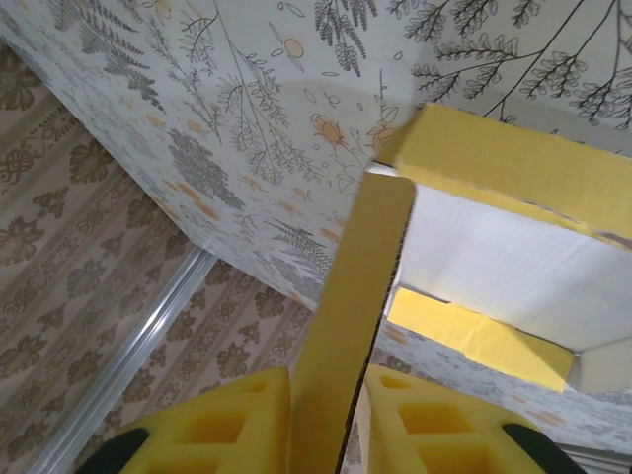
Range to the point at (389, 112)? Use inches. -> 6.5 in
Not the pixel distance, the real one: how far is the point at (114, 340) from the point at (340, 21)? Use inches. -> 29.9 in
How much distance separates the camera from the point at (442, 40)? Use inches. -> 4.9 in
